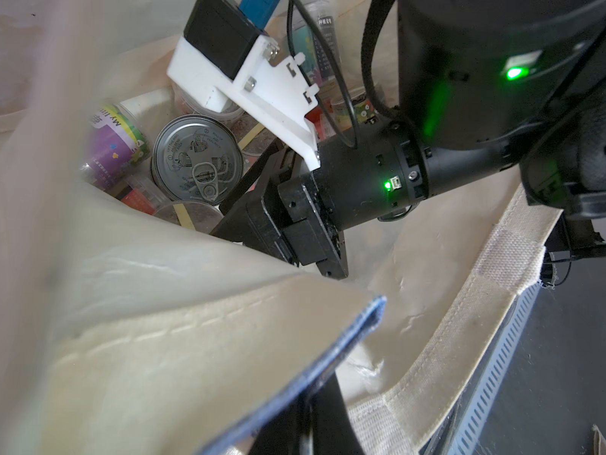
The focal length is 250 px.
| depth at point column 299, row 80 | 13.8 centimeters |
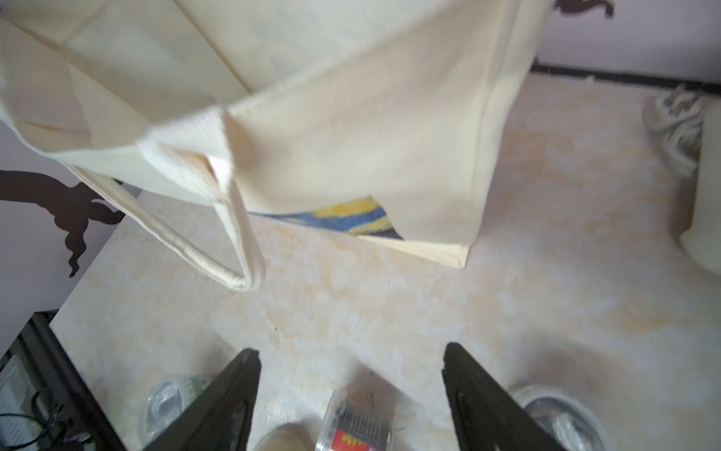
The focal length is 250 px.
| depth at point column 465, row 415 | 8.2 centimeters |
